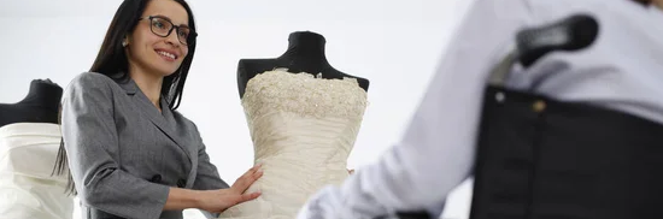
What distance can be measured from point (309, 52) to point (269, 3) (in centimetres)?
359

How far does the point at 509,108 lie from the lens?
0.84 meters

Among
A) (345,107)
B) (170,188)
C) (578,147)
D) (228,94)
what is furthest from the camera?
(228,94)

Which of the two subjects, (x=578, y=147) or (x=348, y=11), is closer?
(x=578, y=147)

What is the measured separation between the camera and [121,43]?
215cm

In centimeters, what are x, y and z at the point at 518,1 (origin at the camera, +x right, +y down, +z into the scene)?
(21, -12, 87)

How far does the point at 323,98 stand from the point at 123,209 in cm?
70

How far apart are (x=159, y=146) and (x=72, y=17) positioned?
4764 millimetres

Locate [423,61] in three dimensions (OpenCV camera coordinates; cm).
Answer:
(70, -36, 597)

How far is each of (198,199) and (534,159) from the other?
126 cm

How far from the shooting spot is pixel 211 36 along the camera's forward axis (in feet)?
20.5

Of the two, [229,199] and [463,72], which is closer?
[463,72]

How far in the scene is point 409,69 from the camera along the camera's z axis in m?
5.93

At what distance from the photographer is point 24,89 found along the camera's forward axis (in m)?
6.24

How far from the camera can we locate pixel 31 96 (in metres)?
3.09

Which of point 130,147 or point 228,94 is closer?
point 130,147

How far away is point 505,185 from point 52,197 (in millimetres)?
2481

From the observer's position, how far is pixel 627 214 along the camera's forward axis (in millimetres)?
834

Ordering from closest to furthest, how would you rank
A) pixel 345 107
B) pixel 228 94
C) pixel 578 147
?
1. pixel 578 147
2. pixel 345 107
3. pixel 228 94

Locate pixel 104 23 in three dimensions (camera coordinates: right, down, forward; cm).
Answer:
(-184, -70, 638)

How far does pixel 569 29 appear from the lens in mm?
760

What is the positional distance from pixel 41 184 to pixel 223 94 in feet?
10.2

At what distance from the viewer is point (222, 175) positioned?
5.73 metres
